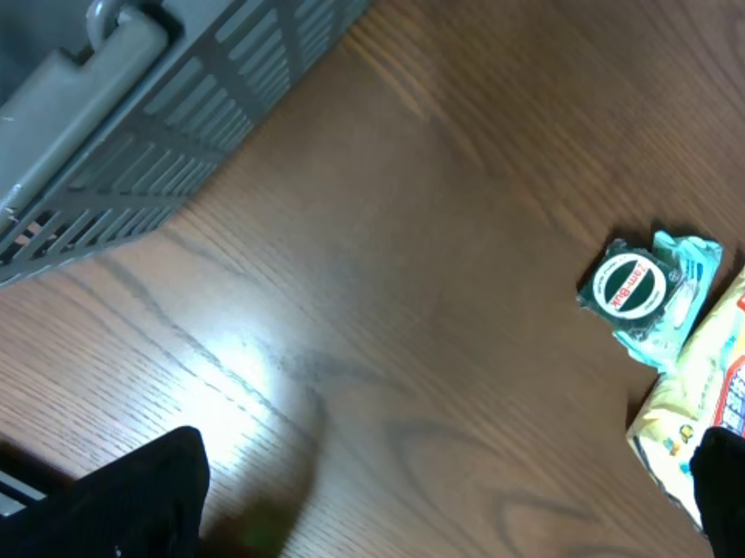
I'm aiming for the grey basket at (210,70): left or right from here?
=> My answer: left.
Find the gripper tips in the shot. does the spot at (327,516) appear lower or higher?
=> The spot at (327,516) is lower in the shot.
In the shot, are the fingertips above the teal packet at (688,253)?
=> No.
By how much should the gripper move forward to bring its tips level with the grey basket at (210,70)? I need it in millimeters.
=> 145 millimeters or so.
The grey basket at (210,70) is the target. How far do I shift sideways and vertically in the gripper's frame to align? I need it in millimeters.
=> Go 93 millimeters left and 59 millimeters up.
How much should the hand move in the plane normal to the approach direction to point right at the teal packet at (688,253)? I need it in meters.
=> The gripper should go 0.20 meters right and 0.09 meters down.
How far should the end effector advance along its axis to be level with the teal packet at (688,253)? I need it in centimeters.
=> That'd be 32 centimeters.
